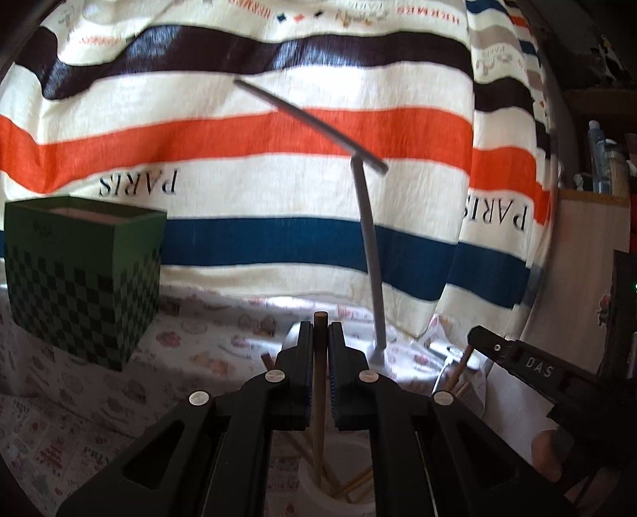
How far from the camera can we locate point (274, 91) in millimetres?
253

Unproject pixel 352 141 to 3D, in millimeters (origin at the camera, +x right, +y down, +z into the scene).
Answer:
(38, -133, 238)

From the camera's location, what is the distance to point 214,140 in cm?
26.8

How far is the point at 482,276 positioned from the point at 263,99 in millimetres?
358

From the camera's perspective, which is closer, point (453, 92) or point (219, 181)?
point (453, 92)

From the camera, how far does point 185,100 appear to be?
8.45 inches

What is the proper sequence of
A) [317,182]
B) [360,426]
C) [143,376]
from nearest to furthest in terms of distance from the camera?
1. [360,426]
2. [143,376]
3. [317,182]

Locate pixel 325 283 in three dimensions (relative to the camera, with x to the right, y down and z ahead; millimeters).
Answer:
(11, 24, 328)

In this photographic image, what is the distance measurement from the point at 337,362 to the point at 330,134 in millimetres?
235

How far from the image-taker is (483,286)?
0.848ft

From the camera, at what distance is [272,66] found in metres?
0.245

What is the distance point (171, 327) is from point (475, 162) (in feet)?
1.499

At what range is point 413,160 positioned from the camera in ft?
0.736

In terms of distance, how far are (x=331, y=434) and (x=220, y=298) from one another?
216mm

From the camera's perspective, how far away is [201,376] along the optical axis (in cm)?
19.8

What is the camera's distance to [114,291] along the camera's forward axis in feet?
0.449

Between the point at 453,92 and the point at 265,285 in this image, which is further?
the point at 265,285

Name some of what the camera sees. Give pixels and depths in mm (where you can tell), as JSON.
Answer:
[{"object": "brown wooden stick", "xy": [317, 398]}, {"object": "green checkered box", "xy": [86, 278]}, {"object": "patterned cloth", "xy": [207, 350], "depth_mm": 237}, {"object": "grey desk lamp", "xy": [368, 255], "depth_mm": 255}, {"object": "white cup", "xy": [319, 483]}]
